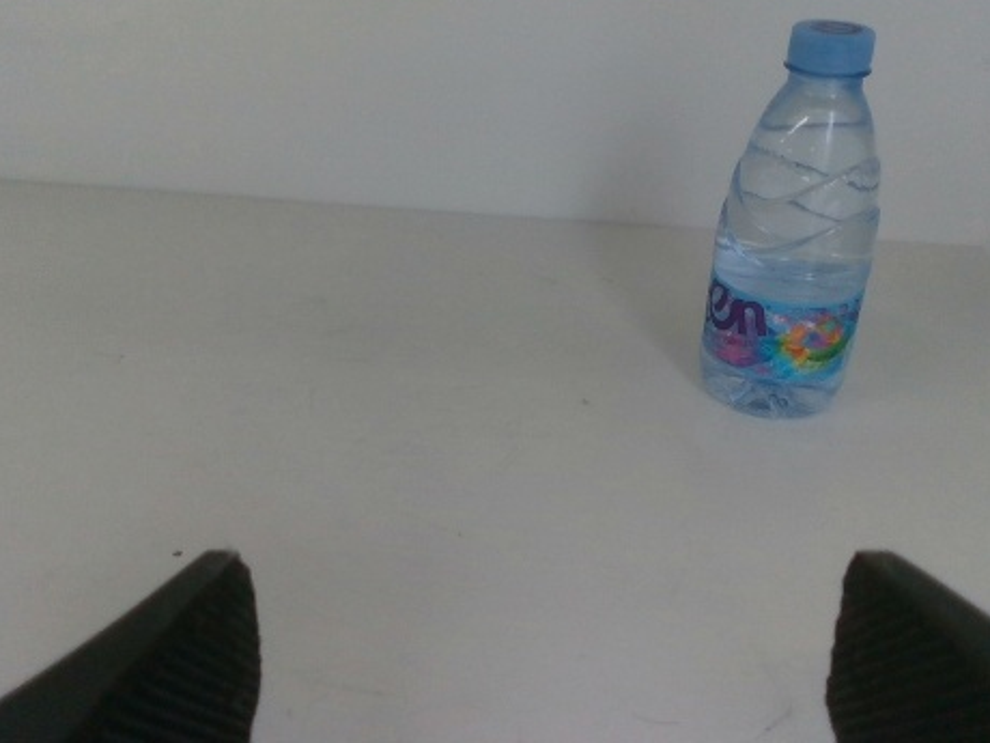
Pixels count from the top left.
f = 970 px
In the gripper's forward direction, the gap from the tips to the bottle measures 28.1 cm.
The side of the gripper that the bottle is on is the right.
